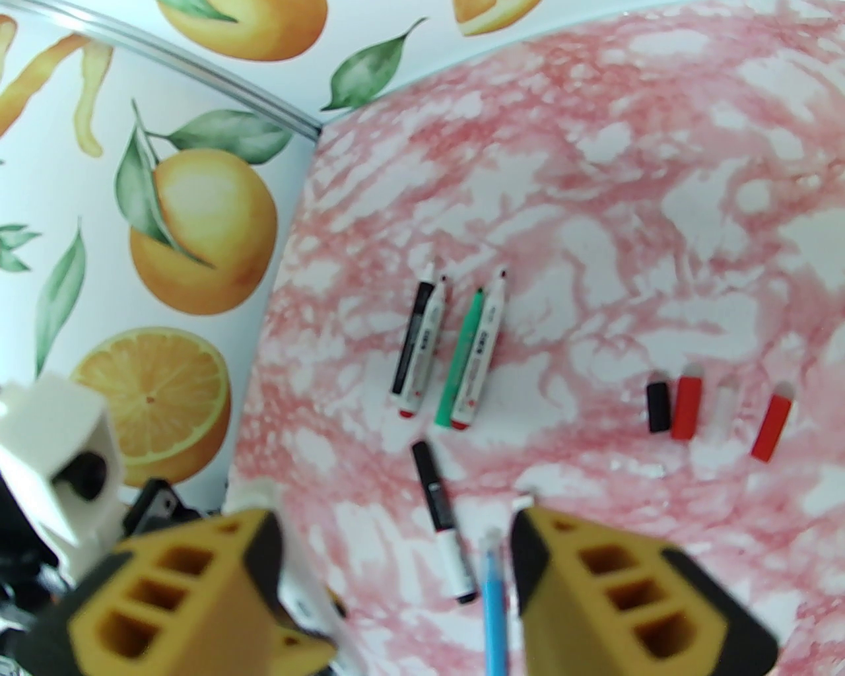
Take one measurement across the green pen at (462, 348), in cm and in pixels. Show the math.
Actual span ≈ 11.6 cm
Edges: (442, 426), (479, 287)
Span in the image = √((479 - 442)² + (426 - 287)²) = 144 px
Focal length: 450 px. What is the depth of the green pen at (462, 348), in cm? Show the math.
Distance from the camera = focal length × actual span / span in the image = 450 × 11.6 / 144 = 36.2 cm
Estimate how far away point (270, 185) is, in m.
0.731
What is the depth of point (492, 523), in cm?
29.8
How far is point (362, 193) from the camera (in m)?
0.546
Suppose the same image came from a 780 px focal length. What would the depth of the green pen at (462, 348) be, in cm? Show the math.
Distance from the camera = focal length × actual span / span in the image = 780 × 11.6 / 144 = 62.8 cm
